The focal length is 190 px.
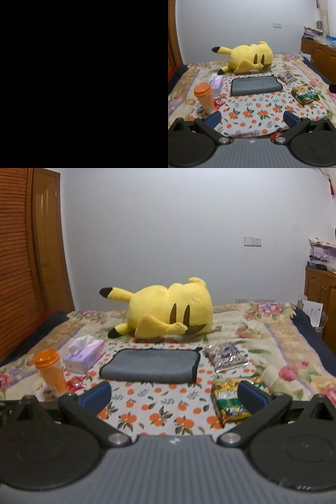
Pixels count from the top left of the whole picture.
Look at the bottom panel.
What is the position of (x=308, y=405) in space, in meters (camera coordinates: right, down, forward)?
(0.065, 0.032, 0.067)

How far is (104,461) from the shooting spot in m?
0.044

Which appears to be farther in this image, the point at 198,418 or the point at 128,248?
the point at 128,248

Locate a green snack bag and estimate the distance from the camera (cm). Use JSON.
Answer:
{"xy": [229, 403], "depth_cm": 39.0}

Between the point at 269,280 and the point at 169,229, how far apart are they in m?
1.090

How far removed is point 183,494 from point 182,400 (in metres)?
0.451

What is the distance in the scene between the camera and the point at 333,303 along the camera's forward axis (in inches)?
42.41

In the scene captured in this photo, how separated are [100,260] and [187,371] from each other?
1.775 metres

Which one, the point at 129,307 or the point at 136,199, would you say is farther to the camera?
the point at 136,199

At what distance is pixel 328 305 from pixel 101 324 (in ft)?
5.645

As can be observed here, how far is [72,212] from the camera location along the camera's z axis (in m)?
1.627

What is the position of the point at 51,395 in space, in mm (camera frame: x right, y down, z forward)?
(-368, 186, 499)

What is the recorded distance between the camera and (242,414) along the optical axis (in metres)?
0.369

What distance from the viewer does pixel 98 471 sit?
0.129ft

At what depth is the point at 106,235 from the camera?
171.6 cm

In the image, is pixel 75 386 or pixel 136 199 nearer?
pixel 75 386

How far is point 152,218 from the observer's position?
5.196 feet

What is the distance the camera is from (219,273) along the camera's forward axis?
1713mm
